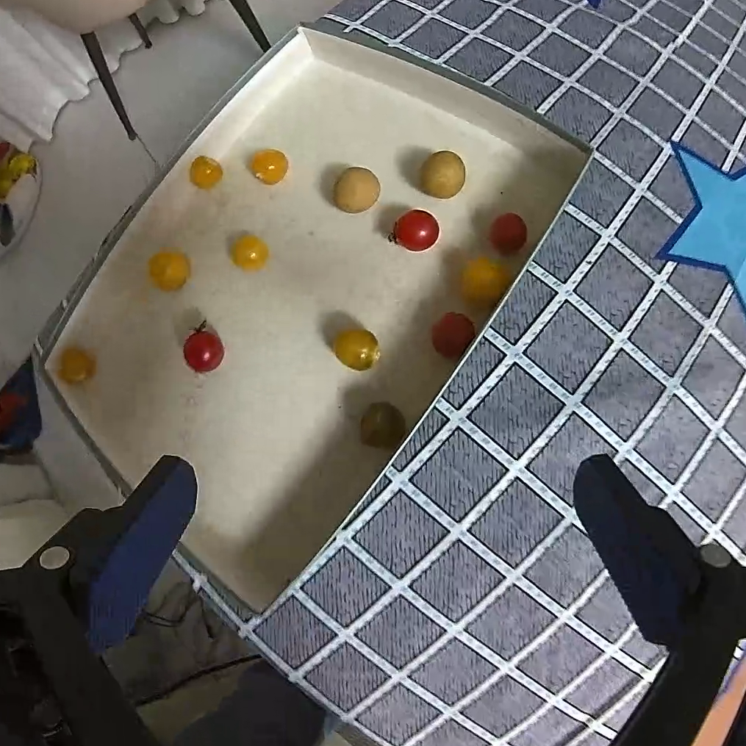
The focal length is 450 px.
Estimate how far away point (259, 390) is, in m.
0.237
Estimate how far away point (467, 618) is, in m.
0.199
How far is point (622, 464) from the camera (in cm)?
20.3
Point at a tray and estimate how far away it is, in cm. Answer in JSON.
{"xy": [322, 51], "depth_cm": 27.0}
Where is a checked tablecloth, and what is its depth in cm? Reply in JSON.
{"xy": [542, 528], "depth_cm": 20.3}
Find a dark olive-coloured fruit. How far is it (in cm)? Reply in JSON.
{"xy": [382, 423], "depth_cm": 20.7}
